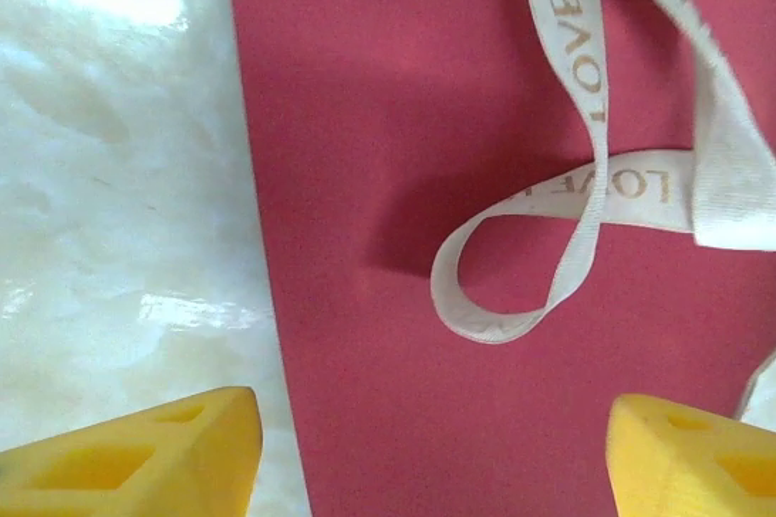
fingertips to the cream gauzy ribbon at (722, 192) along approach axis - 0.070 m
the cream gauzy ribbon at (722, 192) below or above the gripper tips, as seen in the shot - above
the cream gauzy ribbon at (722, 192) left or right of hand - right
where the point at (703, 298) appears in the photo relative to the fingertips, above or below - above
